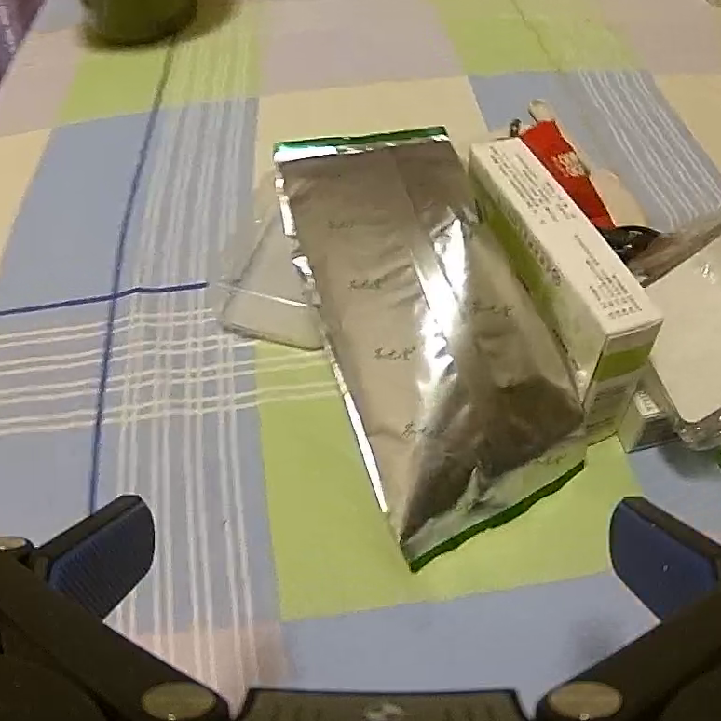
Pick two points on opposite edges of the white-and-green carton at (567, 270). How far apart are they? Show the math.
Actual span ≈ 3.7 cm
Opposite edges: (527, 291), (612, 248)
Span in the image = √((612 − 527)² + (291 − 248)²) = 95 px
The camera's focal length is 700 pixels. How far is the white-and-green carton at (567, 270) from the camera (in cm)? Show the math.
Distance = focal length × actual span / span in the image = 700 × 3.7 / 95 = 27.3 cm
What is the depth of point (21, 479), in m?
0.265
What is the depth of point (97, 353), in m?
0.309
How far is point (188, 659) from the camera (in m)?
0.220
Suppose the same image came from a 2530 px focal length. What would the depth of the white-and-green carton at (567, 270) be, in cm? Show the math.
Distance = focal length × actual span / span in the image = 2530 × 3.7 / 95 = 98.5 cm
